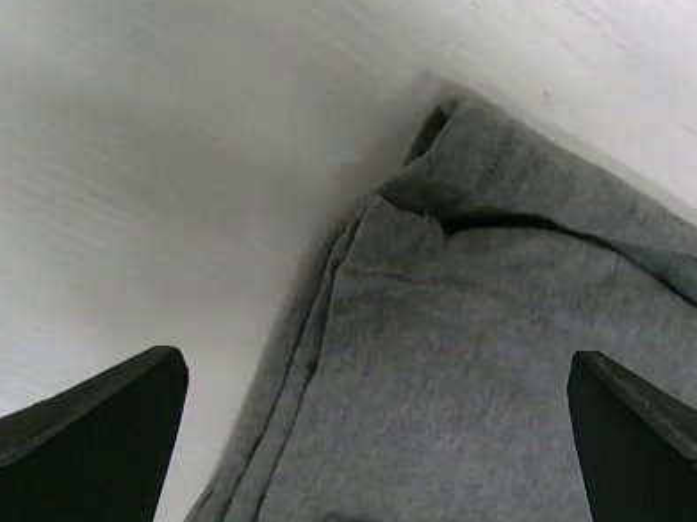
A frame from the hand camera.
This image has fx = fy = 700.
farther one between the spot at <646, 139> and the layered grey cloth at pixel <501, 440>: the layered grey cloth at pixel <501, 440>
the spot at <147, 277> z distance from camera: 20 centimetres
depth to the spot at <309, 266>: 20 centimetres
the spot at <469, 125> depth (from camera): 17 centimetres
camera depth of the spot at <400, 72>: 17 centimetres
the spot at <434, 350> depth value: 22 centimetres
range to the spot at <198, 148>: 18 centimetres
